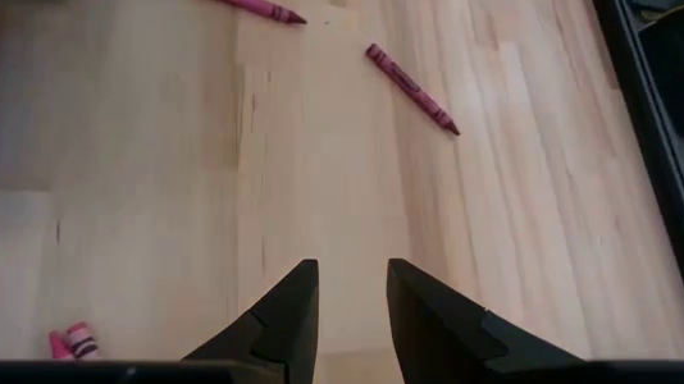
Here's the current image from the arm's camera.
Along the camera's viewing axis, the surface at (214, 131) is 23.9 centimeters out.
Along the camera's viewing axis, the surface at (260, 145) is 24.9 centimeters out.
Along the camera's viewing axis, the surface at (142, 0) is 24.7 centimeters out.
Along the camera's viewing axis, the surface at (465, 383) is 6.4 centimeters out.
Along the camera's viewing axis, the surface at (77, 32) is 22.4 centimeters out.
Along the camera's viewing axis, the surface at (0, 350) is 16.6 centimeters out.
